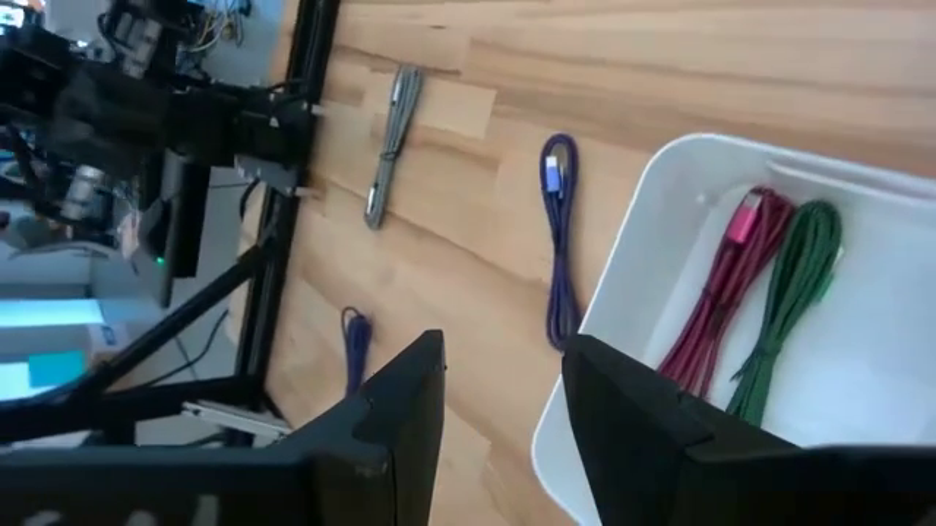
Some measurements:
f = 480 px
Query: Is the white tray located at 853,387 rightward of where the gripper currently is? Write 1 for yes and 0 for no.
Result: 1
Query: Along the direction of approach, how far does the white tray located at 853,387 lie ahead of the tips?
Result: Estimated 0.097 meters.
